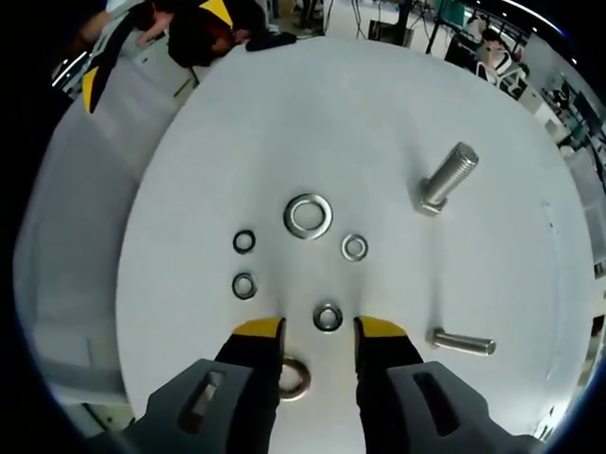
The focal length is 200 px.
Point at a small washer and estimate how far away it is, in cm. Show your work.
Position in the image: (329, 317)
Edge pixels: (313, 317), (342, 317)
Size in pixels = 342 - 313 = 29 px
Actual size ~ 1.9 cm
Depth = focal length * actual size / size in pixels = 200 * 1.9 / 29 = 13.1 cm
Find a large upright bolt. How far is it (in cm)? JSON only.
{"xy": [445, 181], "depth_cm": 11.4}
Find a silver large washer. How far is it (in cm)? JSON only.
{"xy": [308, 216], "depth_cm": 15.0}
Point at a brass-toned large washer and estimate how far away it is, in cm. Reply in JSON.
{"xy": [294, 379], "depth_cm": 11.1}
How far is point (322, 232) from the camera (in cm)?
14.5
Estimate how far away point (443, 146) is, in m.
0.18
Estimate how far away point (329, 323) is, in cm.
12.5
